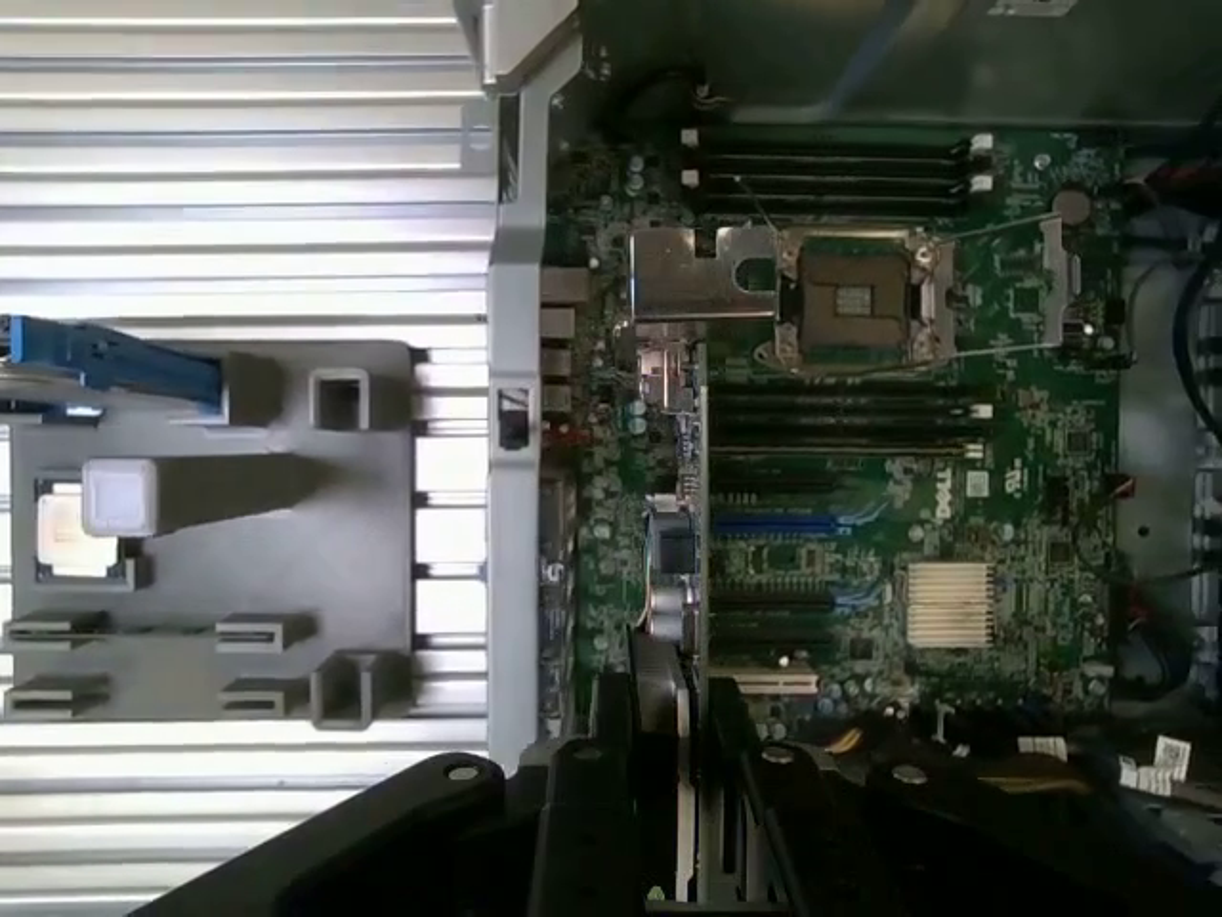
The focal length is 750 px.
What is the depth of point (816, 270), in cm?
38.5
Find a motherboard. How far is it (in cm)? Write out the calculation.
Location: (837, 352)
Edges: (836, 132), (836, 717)
Size in the image = 717 - 132 = 585 px
Physical size ≈ 30.2 cm
Depth = focal length · physical size / size in the image = 750 · 30.2 / 585 = 38.7 cm
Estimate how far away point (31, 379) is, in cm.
28.9
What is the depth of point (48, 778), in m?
0.421
